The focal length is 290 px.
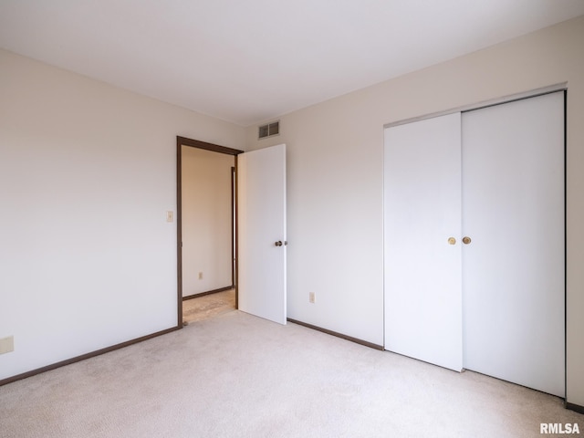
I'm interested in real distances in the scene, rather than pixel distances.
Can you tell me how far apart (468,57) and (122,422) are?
11.2ft

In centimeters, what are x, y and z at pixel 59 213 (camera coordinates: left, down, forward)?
(191, -4, 240)

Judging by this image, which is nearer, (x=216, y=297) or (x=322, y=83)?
(x=322, y=83)

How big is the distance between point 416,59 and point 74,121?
289 centimetres

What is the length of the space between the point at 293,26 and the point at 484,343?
268 centimetres

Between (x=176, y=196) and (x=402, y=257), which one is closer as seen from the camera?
(x=402, y=257)

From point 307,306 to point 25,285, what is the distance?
98.3 inches

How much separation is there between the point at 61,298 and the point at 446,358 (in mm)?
3178

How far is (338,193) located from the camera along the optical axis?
2.98 m

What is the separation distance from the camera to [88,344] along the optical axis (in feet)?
8.34

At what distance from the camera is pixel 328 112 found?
10.1 feet

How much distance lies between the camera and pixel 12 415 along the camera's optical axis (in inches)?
70.2

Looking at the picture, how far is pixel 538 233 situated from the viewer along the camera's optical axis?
6.59 feet

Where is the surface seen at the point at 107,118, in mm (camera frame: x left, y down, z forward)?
(1700, -927, 2678)

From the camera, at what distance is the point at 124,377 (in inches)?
87.6

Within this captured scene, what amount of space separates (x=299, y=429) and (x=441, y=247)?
1.68 meters

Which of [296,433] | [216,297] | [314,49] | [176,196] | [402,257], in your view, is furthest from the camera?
[216,297]

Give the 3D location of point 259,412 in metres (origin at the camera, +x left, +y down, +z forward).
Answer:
(0.20, 1.21, 1.81)

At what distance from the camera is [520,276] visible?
208 centimetres

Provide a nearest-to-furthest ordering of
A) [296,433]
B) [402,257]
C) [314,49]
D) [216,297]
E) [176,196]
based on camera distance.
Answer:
[296,433] < [314,49] < [402,257] < [176,196] < [216,297]

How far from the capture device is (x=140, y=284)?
2.91 metres

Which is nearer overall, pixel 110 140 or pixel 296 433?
pixel 296 433

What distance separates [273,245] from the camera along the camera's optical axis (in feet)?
11.3
